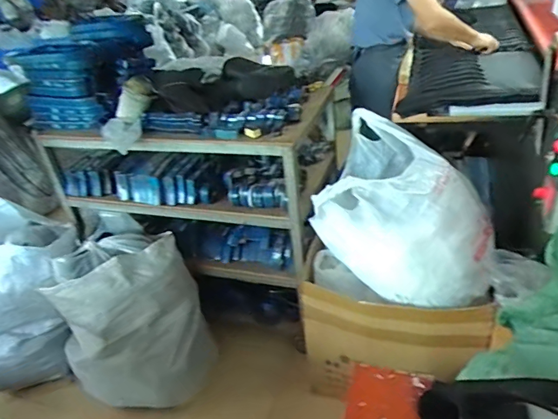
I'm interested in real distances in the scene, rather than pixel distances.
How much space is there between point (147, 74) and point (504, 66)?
1425mm

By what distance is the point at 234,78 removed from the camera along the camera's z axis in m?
1.579

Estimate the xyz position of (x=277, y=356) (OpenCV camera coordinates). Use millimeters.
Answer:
(-5, 593, 1750)

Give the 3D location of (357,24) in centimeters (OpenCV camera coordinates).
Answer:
(34.5, -81.7, 191.2)

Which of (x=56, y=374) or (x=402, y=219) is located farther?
(x=56, y=374)

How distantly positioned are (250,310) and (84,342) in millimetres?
623

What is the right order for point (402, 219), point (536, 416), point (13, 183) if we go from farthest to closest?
point (13, 183), point (402, 219), point (536, 416)

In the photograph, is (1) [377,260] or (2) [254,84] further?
(2) [254,84]

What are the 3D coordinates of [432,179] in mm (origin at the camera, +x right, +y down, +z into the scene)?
(462, -90, 1302)

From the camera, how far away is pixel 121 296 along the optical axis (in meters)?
1.478

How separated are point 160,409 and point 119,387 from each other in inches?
7.01

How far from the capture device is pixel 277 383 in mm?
1714

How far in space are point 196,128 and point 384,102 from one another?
0.863 meters

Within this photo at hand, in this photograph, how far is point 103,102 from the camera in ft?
4.898

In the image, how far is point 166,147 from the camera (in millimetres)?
1562

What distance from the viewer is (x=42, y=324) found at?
5.468 feet

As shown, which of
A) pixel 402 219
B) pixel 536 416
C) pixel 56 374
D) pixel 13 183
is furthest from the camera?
pixel 13 183

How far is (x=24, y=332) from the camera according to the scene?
1641mm

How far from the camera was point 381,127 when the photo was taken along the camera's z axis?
145.4 centimetres

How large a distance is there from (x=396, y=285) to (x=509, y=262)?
340mm

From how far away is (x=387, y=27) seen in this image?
183.9 centimetres

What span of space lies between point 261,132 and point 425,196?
1.839 ft

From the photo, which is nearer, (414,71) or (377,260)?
(377,260)
